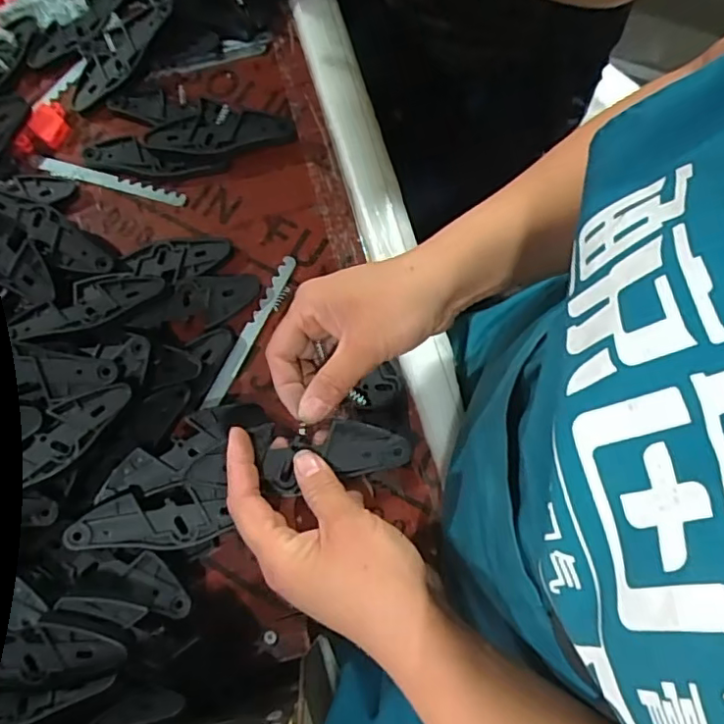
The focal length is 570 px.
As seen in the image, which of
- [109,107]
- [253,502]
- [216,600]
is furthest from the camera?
[109,107]

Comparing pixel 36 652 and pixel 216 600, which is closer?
pixel 36 652

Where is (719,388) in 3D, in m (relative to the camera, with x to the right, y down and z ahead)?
(0.103, 0.008, 0.166)

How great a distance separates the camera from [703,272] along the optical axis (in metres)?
0.168

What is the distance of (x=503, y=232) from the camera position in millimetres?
327

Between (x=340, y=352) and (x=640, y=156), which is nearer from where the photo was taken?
(x=640, y=156)

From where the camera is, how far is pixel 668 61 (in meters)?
1.431

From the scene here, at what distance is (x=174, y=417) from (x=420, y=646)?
0.248 metres

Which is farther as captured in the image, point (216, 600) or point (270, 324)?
point (270, 324)

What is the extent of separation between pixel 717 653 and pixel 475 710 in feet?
0.445

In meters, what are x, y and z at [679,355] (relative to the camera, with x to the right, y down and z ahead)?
(0.096, -0.002, 0.174)

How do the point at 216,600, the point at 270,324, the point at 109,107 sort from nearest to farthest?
the point at 216,600 < the point at 270,324 < the point at 109,107

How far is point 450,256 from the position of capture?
0.323 m

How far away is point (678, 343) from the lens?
6.84 inches

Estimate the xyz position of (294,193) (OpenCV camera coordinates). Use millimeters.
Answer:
(-58, -146, 500)

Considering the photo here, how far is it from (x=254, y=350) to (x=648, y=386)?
32.8 cm

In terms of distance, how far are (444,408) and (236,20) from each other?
16.63 inches

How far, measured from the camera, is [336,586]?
274 millimetres

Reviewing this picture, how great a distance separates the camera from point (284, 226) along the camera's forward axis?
19.31 inches

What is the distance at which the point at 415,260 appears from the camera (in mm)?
332

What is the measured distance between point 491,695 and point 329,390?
0.558 feet

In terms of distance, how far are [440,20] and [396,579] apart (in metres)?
0.601

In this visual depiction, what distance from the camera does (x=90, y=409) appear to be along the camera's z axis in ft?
1.280
